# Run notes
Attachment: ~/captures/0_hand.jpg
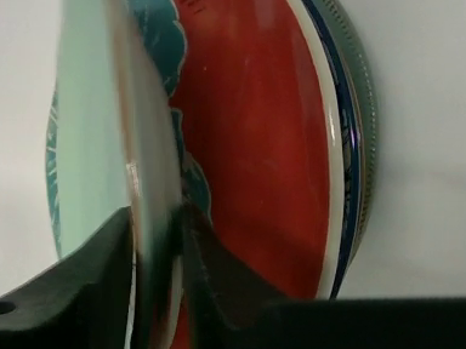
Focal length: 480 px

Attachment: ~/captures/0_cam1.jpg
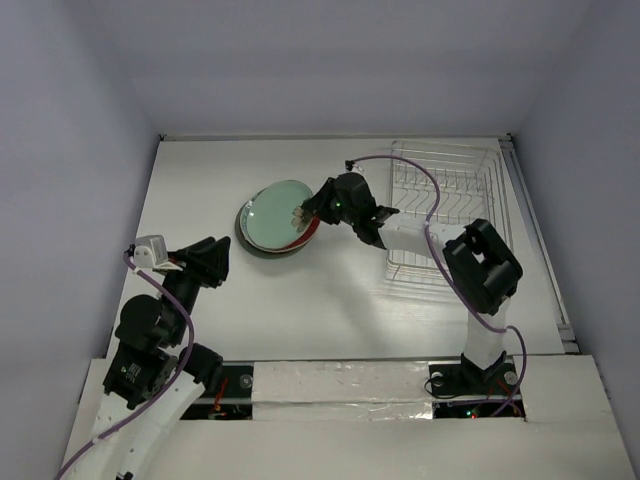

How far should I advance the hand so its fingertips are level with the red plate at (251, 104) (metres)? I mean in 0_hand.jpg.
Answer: 0.043
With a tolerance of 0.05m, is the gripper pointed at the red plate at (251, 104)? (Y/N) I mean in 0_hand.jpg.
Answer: Y
